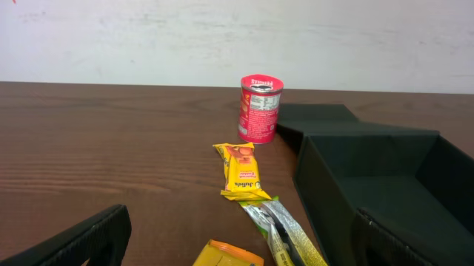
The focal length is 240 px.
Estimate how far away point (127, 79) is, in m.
0.61
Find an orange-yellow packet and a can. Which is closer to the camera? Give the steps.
Orange-yellow packet: at (225, 254), depth ~ 22.8 cm
Can: at (258, 108), depth ~ 38.5 cm
Compare the depths: 22.8 < 38.5
Closer: orange-yellow packet
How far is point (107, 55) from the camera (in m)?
0.58
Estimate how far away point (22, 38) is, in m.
0.54
